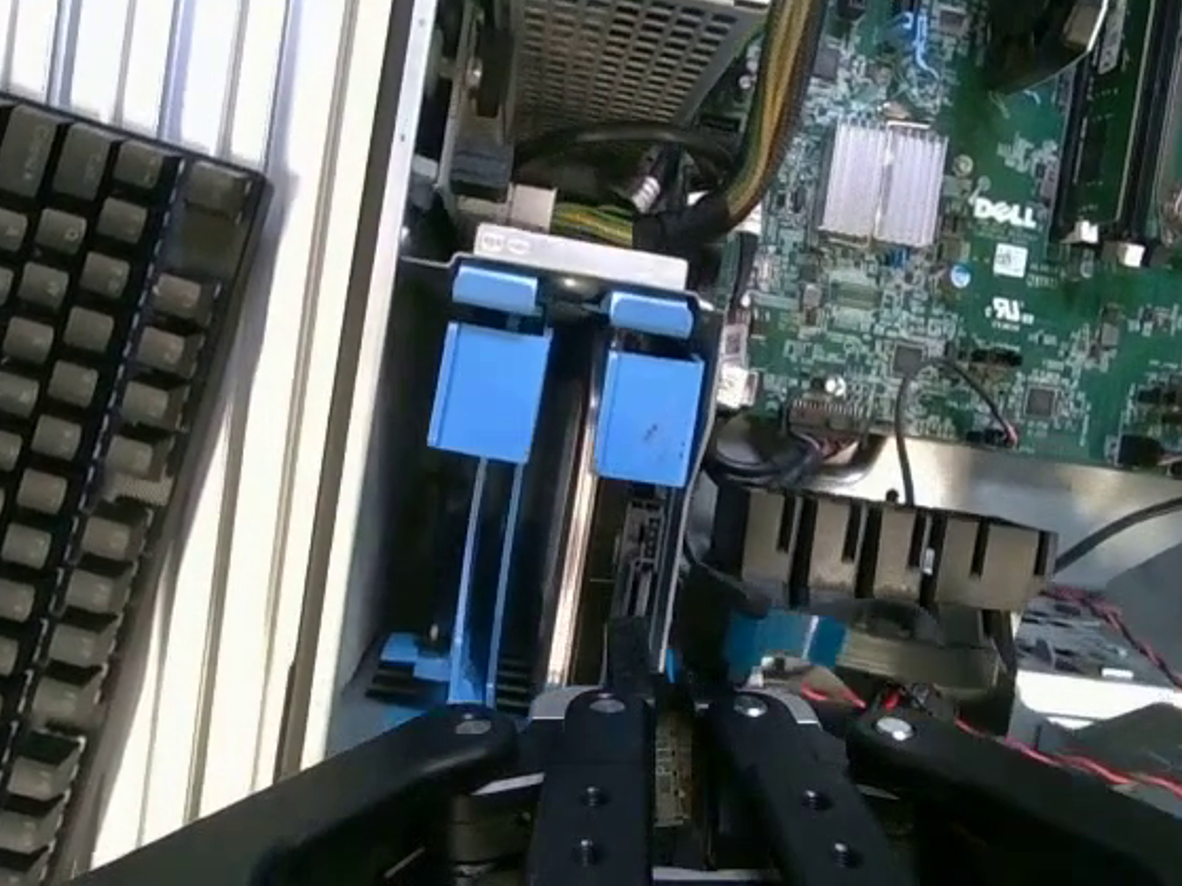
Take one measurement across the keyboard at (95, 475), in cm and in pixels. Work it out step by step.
Real size ≈ 24.5 cm
Opposite edges: (95, 123), (95, 794)
Apparent size = 794 − 123 = 671 px
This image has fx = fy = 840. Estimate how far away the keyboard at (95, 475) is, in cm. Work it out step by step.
Depth = focal length × real size ÷ apparent size = 840 × 24.5 ÷ 671 = 30.7 cm
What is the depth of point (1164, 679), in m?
0.262
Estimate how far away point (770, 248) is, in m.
0.318
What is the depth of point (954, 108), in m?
0.324
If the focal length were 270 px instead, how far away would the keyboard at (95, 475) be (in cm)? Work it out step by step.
Depth = focal length × real size ÷ apparent size = 270 × 24.5 ÷ 671 = 9.9 cm
